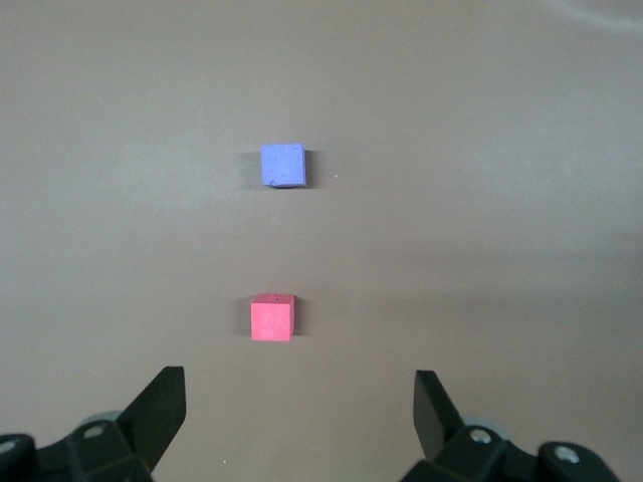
Prompt: I want to know how far the point at (x=327, y=215) is from the red-pink cube at (x=271, y=318). (Unit: meters)
Response: 0.186 meters

Prompt: Where along the depth axis is the point at (x=507, y=36), counting from the camera, in meters?
Response: 0.600 meters

Prompt: The point at (x=471, y=173) and the point at (x=282, y=234): distance, in meters?
Response: 0.320 meters

Prompt: what is distance of the point at (x=132, y=266) to the camera
(Unit: meters)
Response: 0.648 meters

